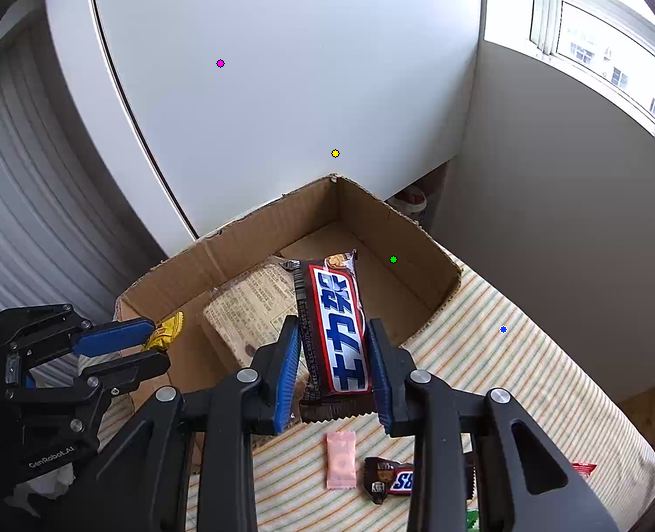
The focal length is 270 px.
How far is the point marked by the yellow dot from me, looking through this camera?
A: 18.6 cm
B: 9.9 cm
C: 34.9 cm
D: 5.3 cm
C
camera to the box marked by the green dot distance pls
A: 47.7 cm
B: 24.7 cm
B
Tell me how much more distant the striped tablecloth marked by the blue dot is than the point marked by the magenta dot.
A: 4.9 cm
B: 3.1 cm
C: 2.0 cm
B
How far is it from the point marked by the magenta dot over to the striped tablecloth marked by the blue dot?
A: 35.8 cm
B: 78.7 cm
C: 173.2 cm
A
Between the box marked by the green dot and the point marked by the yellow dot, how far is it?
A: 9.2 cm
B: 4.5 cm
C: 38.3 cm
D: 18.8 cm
D
